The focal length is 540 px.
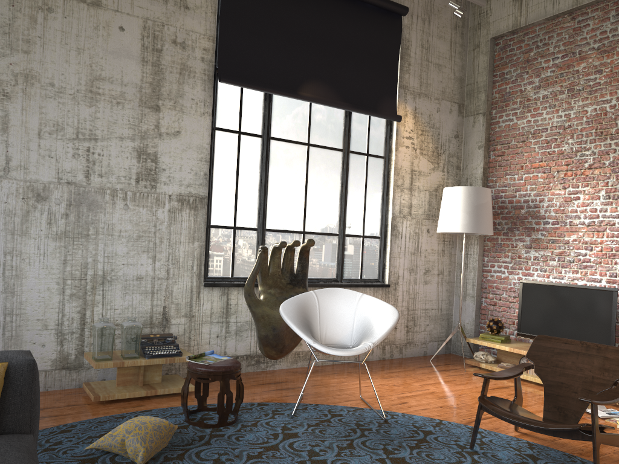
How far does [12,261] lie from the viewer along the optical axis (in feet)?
15.1

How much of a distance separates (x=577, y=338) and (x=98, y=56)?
18.5ft

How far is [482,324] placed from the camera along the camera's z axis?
7.29 meters

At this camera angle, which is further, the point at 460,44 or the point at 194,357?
the point at 460,44

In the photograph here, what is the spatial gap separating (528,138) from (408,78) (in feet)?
5.61

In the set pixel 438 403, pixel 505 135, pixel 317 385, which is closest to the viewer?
pixel 438 403

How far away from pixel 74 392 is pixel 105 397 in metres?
0.52

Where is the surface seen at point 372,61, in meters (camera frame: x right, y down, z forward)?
(0.77, -2.32, 6.61)

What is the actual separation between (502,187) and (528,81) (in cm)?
138

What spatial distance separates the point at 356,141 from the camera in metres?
6.68

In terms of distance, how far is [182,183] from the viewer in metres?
5.39

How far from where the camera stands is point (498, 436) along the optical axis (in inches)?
165

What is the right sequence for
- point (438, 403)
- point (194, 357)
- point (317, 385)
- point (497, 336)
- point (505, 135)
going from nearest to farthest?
point (194, 357) → point (438, 403) → point (317, 385) → point (497, 336) → point (505, 135)

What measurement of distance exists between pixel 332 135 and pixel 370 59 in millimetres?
1081

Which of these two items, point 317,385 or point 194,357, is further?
point 317,385

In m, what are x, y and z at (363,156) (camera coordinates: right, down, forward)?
(0.68, -1.17, 6.75)

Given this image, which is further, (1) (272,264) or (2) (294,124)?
(2) (294,124)

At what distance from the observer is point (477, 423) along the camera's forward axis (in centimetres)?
386

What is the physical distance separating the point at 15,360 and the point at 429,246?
5672mm

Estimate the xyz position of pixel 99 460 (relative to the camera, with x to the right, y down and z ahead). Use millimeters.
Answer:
(-1322, 1327, 3372)

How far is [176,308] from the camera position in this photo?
17.7ft

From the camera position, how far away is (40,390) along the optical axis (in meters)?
4.76

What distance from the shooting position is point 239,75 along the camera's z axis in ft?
18.5
